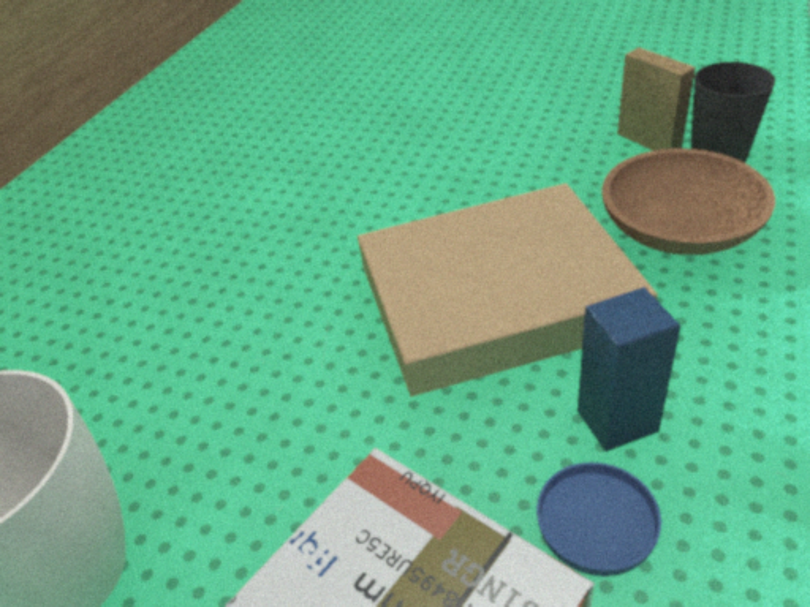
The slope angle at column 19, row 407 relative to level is 88°.
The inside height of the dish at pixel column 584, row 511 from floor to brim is 6 mm.
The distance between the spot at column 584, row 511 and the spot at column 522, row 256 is 149 mm.
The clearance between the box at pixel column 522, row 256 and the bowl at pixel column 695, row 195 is 9 mm.
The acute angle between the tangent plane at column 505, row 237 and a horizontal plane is 0°.
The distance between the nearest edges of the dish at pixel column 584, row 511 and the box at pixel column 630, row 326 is 11 mm.
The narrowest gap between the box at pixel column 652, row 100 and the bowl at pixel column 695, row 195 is 36 mm.
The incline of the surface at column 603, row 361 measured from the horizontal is 90°.
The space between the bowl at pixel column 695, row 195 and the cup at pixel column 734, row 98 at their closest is 25 mm.
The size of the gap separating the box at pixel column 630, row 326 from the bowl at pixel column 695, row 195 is 90 mm.
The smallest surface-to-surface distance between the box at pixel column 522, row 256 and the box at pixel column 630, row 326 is 35 mm.
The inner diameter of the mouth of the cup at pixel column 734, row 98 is 46 mm.
